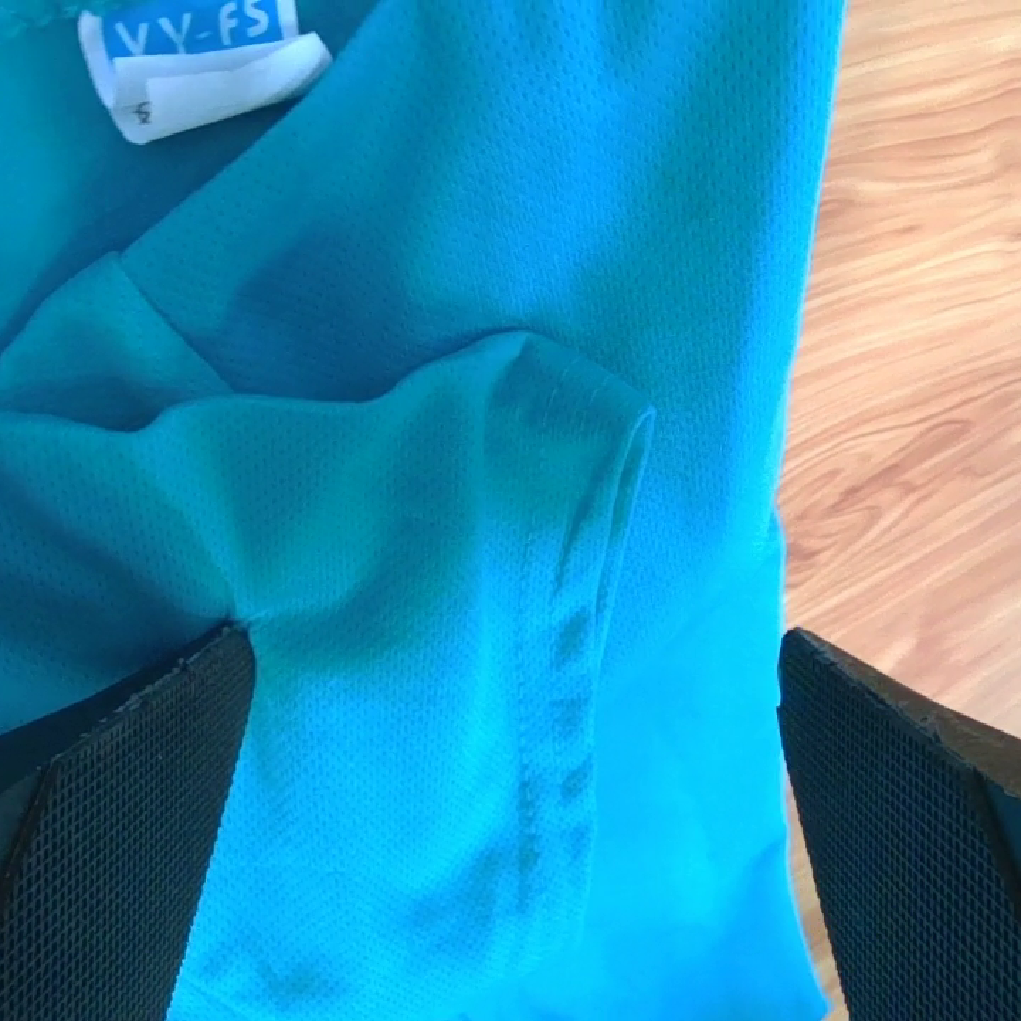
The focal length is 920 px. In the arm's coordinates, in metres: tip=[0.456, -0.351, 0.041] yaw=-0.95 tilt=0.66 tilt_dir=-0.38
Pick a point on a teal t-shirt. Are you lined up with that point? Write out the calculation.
Teal t-shirt: pixel (315, 370)
Going straight down, the gripper lands at: (483, 610)
Offset right in the picture ≈ -0.020 m
Offset up in the picture ≈ 0.043 m
Picture right, in the arm's axes = (cos(yaw), sin(yaw)) = (cos(-0.95), sin(-0.95)) = (0.582, -0.813)
Picture up, in the arm's axes = (-sin(yaw), cos(yaw)) = (0.813, 0.582)
Move = offset right * picture right + offset up * picture up = -0.020 * (0.582, -0.813) + 0.043 * (0.813, 0.582) = (0.023, 0.041) m
Goal = tip + move = (0.456, -0.351) + (0.023, 0.041) = (0.479, -0.310) m
Length of the move = sqrt(0.023^2 + 0.041^2) = 0.047 m
Lined up (within 0.02 m)? 0.047 >= 0.02, so no
